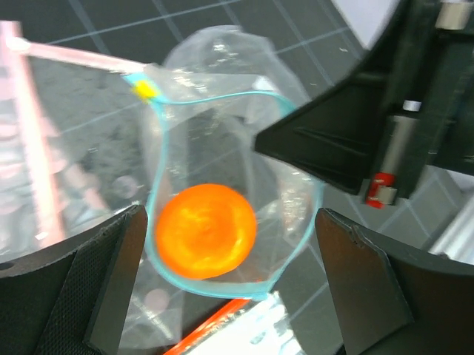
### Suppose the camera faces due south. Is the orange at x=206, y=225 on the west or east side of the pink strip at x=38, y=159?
west

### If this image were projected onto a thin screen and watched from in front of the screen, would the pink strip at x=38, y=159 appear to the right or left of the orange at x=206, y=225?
left

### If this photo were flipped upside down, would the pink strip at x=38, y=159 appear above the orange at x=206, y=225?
no

